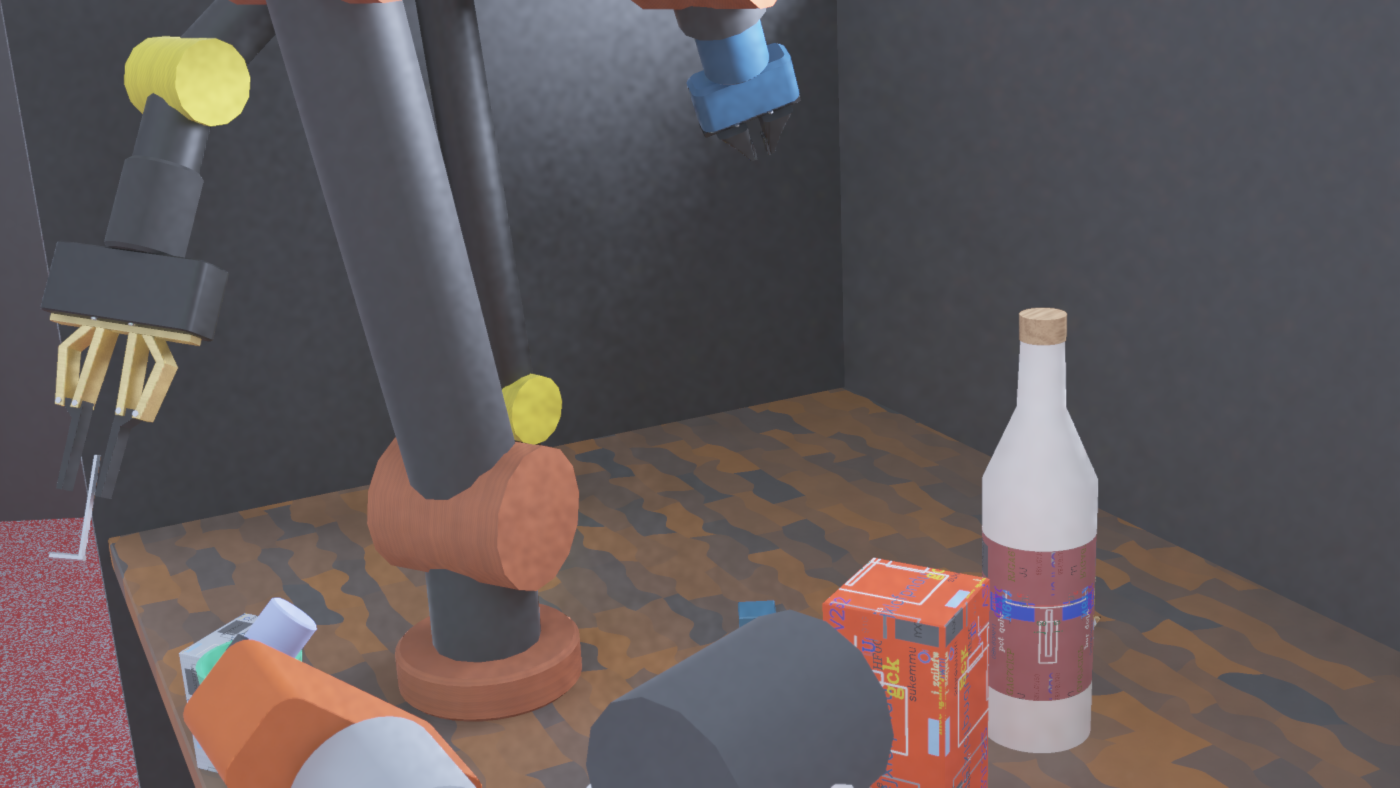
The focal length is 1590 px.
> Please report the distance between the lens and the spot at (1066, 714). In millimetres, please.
1083 millimetres.
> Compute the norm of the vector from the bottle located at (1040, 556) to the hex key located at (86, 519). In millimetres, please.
687 millimetres.
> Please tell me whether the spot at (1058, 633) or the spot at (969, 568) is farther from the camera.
The spot at (969, 568).
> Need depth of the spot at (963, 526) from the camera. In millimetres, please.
1471 millimetres.
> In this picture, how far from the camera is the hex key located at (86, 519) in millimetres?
1171 millimetres.
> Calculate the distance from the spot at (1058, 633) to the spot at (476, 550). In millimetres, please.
406 millimetres.
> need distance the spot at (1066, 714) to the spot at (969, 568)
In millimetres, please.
307 millimetres.
